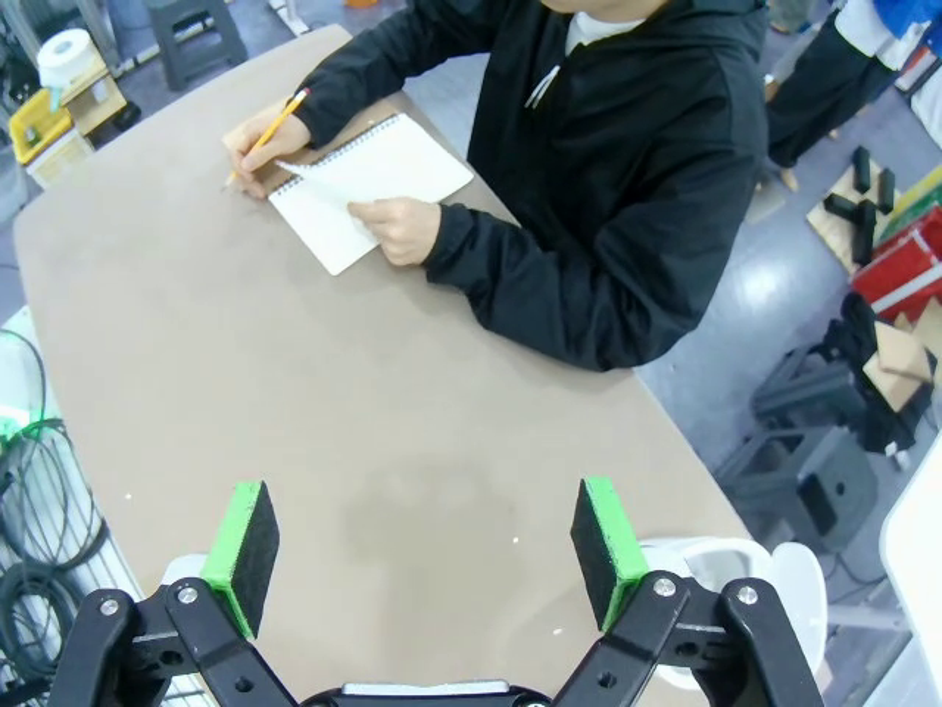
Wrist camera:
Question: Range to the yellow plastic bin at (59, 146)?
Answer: 140.7 cm

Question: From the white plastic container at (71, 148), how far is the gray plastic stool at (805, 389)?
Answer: 256.7 cm

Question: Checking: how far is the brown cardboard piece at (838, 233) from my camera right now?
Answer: 174.6 cm

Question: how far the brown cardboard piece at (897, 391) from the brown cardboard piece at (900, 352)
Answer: 11.3 cm

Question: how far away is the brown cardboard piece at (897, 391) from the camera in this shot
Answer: 106.2 cm

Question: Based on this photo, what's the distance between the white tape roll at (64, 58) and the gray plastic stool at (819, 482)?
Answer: 257.8 cm

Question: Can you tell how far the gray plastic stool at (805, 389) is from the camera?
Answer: 130.6 cm

